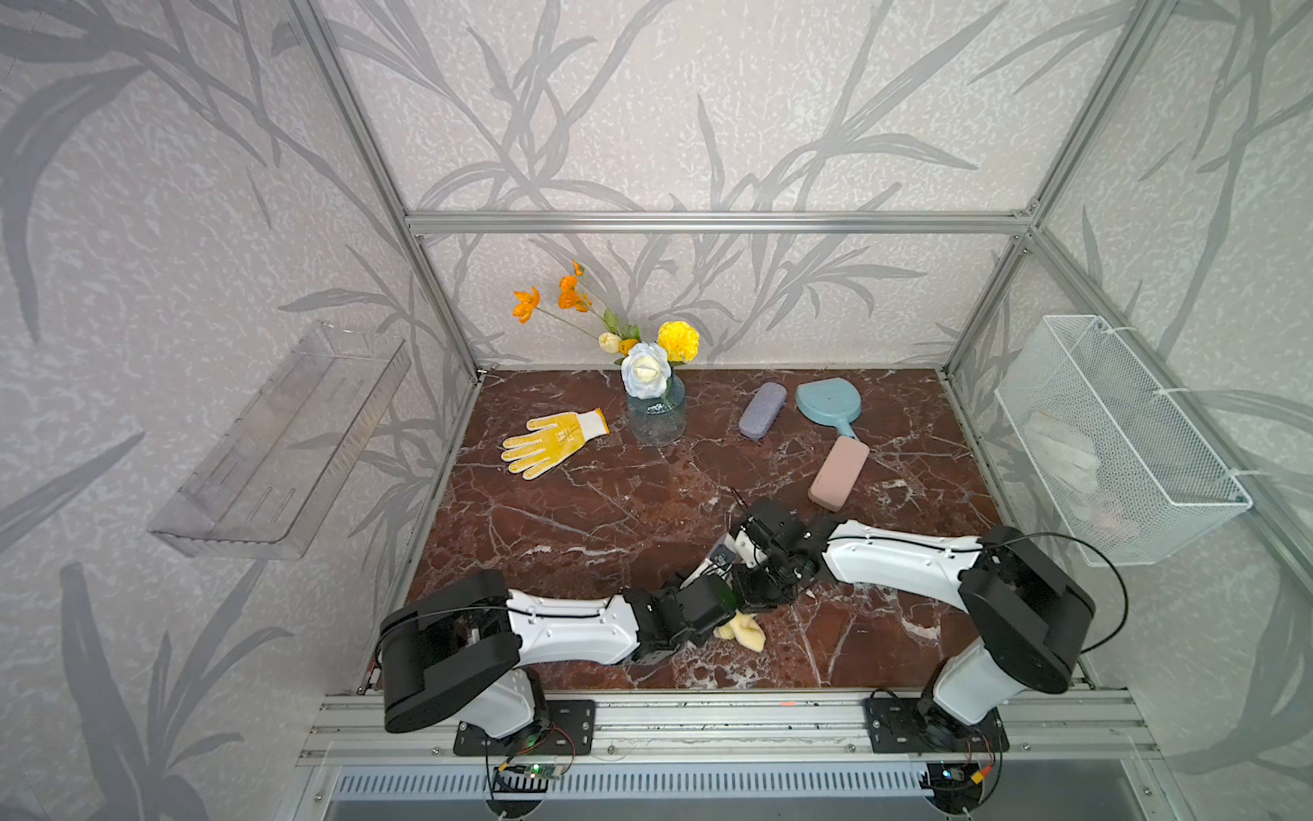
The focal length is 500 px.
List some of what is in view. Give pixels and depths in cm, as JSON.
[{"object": "lavender eyeglass case", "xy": [766, 403], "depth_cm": 112.3}, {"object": "glass vase with flowers", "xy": [654, 387], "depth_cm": 78.0}, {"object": "aluminium mounting rail", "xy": [632, 726], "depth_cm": 76.5}]
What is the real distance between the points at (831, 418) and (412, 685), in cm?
91.8
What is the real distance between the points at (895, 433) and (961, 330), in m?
0.312
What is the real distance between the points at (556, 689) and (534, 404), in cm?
60.8
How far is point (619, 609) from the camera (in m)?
0.588
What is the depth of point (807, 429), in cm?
111.8
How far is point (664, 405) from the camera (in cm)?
101.0
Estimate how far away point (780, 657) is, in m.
0.817
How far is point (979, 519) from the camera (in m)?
0.979
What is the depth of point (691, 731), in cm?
76.4
